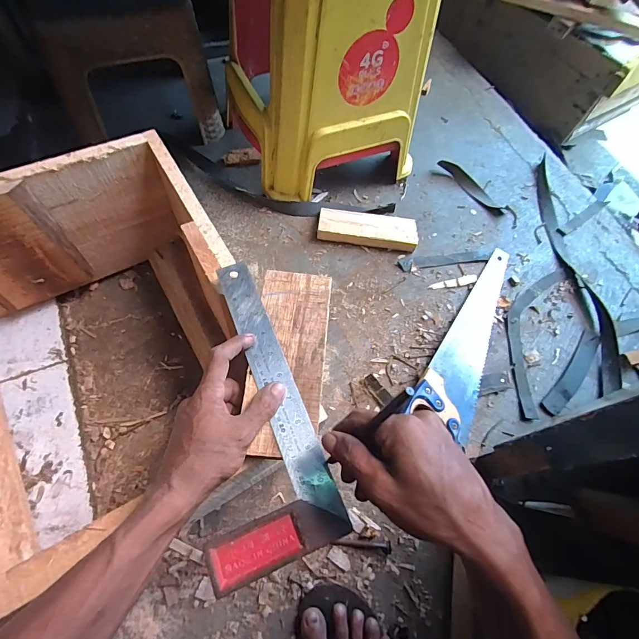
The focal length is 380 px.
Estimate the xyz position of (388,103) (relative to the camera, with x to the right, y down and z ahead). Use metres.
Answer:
(0.131, -0.407, 0.707)

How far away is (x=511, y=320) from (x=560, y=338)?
97mm

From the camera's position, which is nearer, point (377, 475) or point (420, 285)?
point (377, 475)

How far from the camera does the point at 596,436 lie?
1.284 feet

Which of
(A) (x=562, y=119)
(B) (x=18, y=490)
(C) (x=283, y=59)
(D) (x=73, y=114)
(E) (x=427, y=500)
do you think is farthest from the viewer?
(A) (x=562, y=119)

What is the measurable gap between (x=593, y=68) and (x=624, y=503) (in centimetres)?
107.6

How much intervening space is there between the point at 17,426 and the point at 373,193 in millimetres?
793

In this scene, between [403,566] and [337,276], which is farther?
[337,276]

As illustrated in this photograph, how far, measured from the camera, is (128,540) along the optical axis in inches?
10.72

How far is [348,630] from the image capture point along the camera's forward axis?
1.614 ft

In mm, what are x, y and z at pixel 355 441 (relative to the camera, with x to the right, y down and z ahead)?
(28, 95, 293)

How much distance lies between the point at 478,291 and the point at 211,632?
2.303 feet

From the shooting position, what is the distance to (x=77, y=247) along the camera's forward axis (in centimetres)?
61.8

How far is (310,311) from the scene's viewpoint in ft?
1.373

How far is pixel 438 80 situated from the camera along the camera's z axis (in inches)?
40.67

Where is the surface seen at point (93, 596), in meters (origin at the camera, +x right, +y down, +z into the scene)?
(-0.150, 0.184, 0.250)

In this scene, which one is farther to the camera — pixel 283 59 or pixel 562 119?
pixel 562 119

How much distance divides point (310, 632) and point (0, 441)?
0.509 meters

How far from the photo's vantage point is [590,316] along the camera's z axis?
741mm

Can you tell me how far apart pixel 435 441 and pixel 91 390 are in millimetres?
585

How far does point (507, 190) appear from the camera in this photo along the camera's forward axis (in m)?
0.888

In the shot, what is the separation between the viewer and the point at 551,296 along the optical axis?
29.89 inches

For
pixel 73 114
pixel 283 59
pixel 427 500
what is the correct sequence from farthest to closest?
pixel 73 114 → pixel 283 59 → pixel 427 500
